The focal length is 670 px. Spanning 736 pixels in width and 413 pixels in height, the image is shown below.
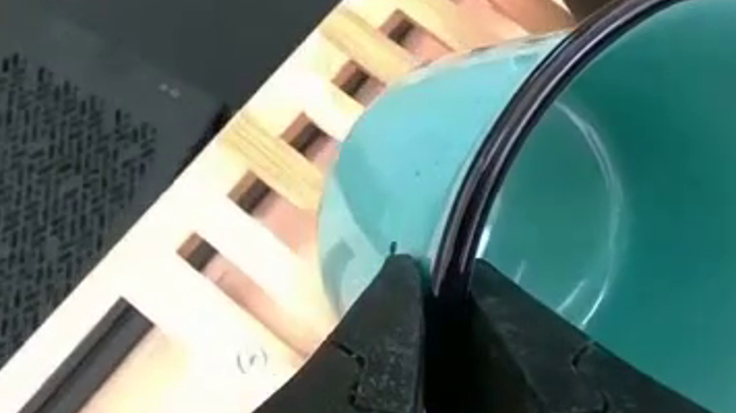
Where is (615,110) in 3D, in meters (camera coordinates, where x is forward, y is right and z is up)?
(0.144, 0.054, 0.021)

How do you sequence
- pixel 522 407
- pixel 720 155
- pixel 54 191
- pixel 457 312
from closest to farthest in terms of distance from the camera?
pixel 522 407 → pixel 457 312 → pixel 720 155 → pixel 54 191

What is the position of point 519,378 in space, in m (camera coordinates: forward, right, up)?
(0.068, 0.015, -0.017)

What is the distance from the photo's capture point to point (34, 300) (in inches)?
21.62

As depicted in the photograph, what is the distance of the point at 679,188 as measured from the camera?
0.143 m

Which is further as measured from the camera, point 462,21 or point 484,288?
point 462,21

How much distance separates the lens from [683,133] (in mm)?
137

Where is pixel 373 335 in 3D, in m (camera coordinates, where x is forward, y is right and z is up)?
(0.078, 0.001, -0.015)

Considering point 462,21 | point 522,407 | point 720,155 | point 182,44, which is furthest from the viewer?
point 182,44

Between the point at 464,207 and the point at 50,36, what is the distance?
2.137 feet

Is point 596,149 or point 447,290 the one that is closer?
point 447,290

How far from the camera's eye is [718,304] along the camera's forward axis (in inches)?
5.39

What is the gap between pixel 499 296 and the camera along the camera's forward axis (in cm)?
8.9

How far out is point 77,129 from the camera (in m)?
0.604

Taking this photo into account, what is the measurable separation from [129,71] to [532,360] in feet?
2.054

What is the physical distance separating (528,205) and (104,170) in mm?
518

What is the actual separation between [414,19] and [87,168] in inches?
17.39

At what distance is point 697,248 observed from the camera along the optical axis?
0.141m

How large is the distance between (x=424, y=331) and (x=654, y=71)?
3.16 inches

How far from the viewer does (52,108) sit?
608mm

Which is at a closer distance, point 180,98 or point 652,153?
point 652,153

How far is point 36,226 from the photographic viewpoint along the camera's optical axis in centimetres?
57.0
